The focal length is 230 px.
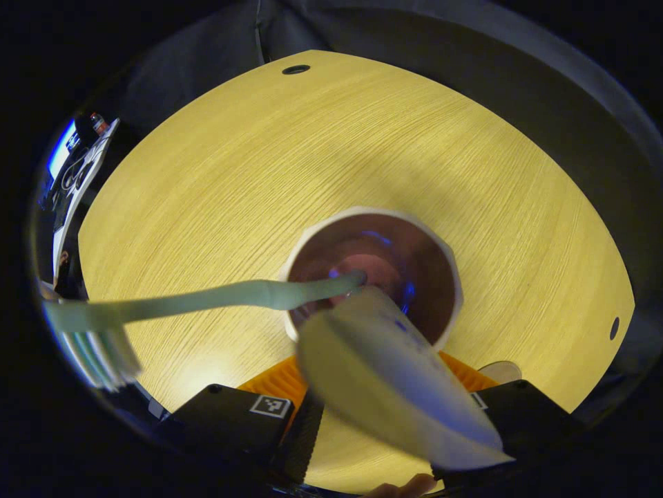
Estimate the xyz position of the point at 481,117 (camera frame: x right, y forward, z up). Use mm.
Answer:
(207, 215, 227)

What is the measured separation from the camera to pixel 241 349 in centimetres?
17.7

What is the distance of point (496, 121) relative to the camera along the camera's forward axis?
0.694 ft

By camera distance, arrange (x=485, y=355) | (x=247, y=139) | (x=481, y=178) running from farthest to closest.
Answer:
(x=247, y=139), (x=481, y=178), (x=485, y=355)

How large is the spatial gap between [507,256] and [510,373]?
14.3 cm

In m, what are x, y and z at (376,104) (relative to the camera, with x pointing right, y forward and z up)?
(0.048, 0.232, 0.221)

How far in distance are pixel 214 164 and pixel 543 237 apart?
1.331 feet

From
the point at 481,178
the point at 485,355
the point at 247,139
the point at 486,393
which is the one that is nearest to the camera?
the point at 486,393

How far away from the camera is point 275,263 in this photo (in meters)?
0.192

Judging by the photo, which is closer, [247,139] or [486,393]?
[486,393]

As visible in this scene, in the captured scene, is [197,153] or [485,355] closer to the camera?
[485,355]

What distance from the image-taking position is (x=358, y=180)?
20.3 centimetres

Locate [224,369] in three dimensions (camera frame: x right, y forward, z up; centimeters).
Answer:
(-11.5, 17.3, -13.2)

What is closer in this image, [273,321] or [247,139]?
[273,321]

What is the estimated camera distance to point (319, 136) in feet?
0.730

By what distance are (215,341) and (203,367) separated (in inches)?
1.81

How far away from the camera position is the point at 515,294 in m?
0.157

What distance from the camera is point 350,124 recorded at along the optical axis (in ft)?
0.736

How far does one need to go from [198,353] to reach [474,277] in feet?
0.957

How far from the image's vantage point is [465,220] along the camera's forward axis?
0.182 meters

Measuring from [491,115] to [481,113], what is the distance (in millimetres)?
20

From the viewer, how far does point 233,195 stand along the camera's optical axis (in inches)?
8.43

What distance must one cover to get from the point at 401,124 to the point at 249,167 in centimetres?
18.5
